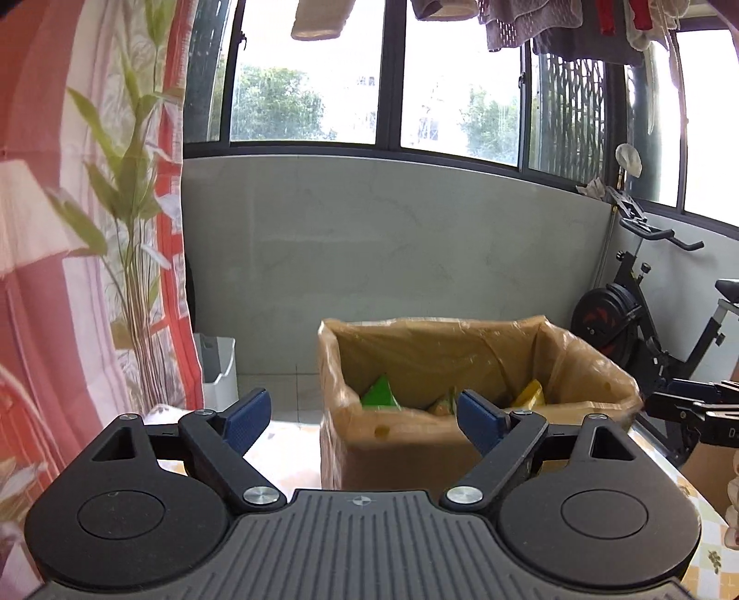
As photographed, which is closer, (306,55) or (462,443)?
(462,443)

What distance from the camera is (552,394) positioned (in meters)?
0.382

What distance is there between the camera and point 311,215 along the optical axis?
1358 millimetres

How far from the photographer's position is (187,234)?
4.183 feet

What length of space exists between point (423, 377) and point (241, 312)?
1186mm

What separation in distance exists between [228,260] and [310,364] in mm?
605

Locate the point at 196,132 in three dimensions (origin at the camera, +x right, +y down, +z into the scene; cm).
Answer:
(-75.9, -82.7, 128.9)

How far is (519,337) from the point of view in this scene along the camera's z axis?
41.9cm

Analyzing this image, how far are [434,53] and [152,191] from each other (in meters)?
1.483

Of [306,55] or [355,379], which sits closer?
[355,379]

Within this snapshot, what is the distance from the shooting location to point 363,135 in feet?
4.650

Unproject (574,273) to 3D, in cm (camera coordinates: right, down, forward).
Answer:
(119.2, -22.5, 167.5)

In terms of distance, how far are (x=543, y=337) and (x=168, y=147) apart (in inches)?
29.07

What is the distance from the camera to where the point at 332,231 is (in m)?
1.397

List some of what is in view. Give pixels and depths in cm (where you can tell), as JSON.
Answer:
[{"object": "plant", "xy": [115, 258], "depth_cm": 44.3}, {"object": "exercise bike", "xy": [642, 314], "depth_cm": 120.7}, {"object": "cardboard box", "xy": [406, 454], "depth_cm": 22.0}, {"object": "white bin", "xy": [217, 369]}, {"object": "green snack bag", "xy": [379, 394], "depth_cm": 38.1}, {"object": "checked yellow cloth", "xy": [286, 450], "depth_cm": 48.5}]

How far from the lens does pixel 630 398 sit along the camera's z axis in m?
0.248

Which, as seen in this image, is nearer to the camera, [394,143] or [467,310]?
[394,143]

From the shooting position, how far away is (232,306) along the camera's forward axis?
55.89 inches
